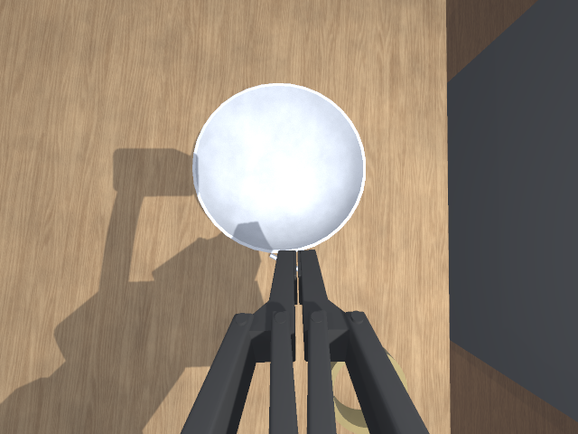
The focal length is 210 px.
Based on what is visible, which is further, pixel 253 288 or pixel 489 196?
pixel 489 196

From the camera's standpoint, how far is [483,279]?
1.715ft

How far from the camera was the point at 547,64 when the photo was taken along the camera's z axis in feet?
1.357

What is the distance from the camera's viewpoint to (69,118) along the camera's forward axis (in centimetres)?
26.9

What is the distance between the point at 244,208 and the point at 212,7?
11.03 inches

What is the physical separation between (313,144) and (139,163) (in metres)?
0.222

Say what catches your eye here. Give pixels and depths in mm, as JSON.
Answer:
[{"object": "bowl", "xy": [279, 167], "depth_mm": 268}]

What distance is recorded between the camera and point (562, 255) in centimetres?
37.9

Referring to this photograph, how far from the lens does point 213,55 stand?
0.922ft

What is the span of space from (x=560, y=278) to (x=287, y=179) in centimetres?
52.8

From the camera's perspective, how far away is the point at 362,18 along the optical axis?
0.292m

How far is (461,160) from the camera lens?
0.604m

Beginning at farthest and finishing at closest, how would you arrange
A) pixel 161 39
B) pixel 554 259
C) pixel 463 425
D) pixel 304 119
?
pixel 463 425 > pixel 554 259 > pixel 161 39 > pixel 304 119

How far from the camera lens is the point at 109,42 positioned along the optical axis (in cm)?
27.8

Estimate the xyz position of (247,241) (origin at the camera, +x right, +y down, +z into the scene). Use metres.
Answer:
(-0.043, 0.025, 0.215)

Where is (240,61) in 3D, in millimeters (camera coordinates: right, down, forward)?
(-65, -209, 282)

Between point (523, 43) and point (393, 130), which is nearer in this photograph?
point (393, 130)

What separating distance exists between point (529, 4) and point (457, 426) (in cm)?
256.1
